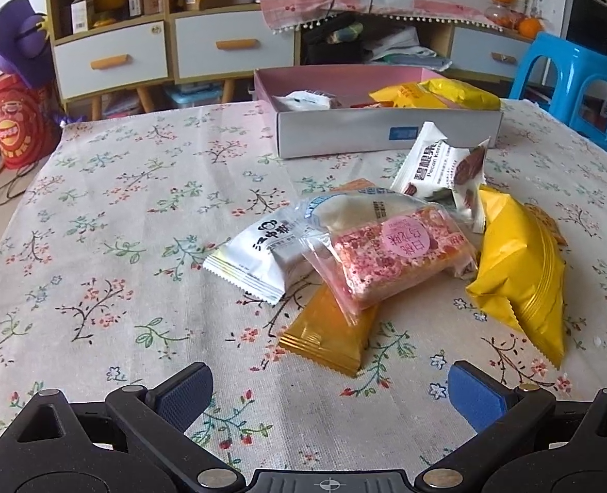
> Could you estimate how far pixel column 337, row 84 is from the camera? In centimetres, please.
Approximately 50.6 cm
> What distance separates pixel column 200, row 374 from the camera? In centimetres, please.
Approximately 12.6 cm
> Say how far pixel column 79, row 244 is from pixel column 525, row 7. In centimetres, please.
Approximately 182.0 cm
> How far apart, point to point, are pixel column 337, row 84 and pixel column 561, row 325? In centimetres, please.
Approximately 44.0 cm
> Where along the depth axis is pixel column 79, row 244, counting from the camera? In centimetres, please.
Approximately 26.5 cm
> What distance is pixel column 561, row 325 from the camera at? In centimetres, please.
Approximately 17.0 cm
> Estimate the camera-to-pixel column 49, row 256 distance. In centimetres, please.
Approximately 25.5 cm
